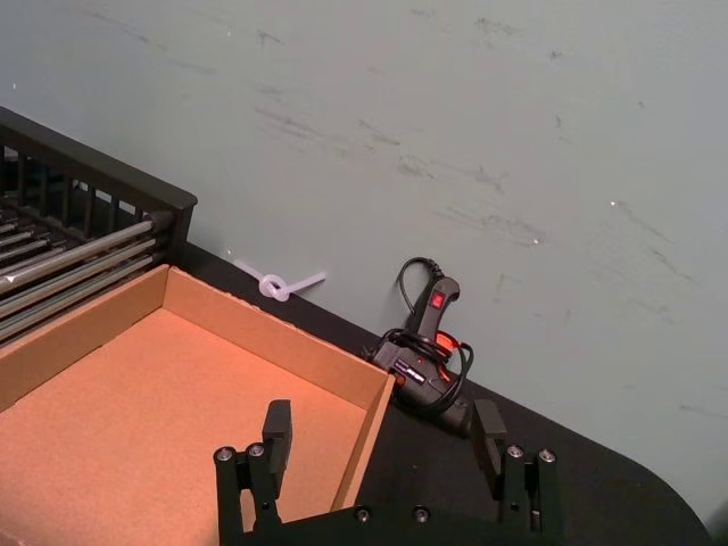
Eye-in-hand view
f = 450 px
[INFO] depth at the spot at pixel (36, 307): 252 millimetres.
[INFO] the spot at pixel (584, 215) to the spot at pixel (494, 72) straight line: 132 millimetres.
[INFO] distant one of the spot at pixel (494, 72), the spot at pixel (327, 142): The spot at pixel (327, 142).
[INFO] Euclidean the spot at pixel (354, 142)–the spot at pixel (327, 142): 25 millimetres.
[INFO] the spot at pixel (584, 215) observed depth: 354 millimetres.
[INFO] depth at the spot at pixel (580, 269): 369 millimetres.
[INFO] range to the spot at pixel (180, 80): 416 millimetres.
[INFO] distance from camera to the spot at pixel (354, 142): 387 millimetres.
